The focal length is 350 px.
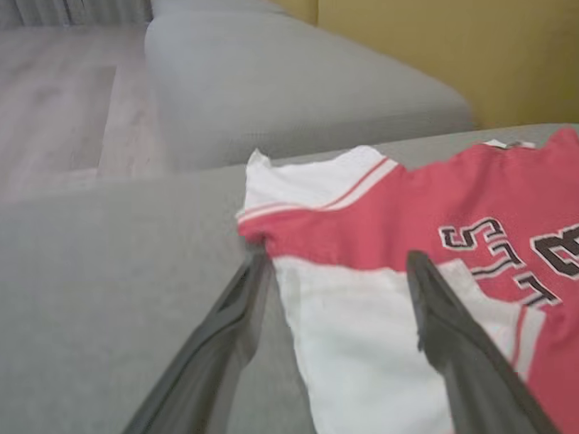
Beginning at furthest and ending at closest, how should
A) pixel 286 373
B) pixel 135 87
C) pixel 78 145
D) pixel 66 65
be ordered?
pixel 66 65 > pixel 135 87 > pixel 78 145 > pixel 286 373

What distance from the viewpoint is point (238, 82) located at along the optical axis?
2.142 feet

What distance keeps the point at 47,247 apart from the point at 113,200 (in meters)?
0.065

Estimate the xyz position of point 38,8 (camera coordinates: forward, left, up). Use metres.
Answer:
(2.898, 1.932, 1.606)

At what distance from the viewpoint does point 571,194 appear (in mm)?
292

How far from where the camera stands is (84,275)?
23.4 centimetres

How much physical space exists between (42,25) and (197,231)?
11.836 feet

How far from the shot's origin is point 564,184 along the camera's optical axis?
12.06 inches

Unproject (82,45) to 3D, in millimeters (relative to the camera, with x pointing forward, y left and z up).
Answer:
(2417, 1324, 1108)

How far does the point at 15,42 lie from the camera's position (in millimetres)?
2479

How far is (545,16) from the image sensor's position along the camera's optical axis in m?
0.566

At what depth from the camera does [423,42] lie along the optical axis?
0.864 metres

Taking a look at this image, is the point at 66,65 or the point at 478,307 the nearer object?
the point at 478,307

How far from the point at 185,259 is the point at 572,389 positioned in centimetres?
23.7

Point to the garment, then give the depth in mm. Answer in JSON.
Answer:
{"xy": [421, 204], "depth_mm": 271}

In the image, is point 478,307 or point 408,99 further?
point 408,99

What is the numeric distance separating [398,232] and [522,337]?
0.346 feet

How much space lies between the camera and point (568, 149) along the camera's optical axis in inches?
13.57
